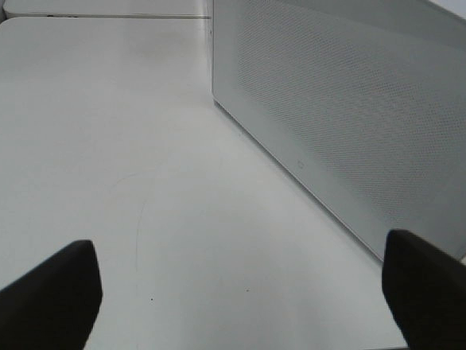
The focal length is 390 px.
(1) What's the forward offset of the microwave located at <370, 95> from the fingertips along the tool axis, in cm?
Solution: About 22.0 centimeters, forward only.
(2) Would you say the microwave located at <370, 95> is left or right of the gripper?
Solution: Right.
